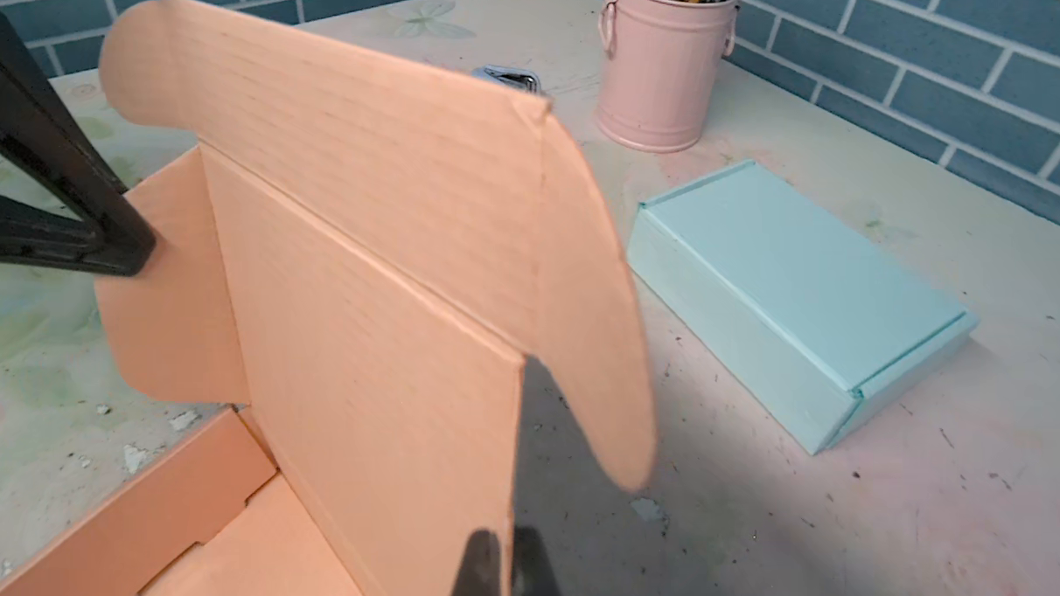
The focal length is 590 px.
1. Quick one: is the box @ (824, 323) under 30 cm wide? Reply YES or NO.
YES.
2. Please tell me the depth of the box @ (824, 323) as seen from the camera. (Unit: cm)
Roughly 30.0 cm.
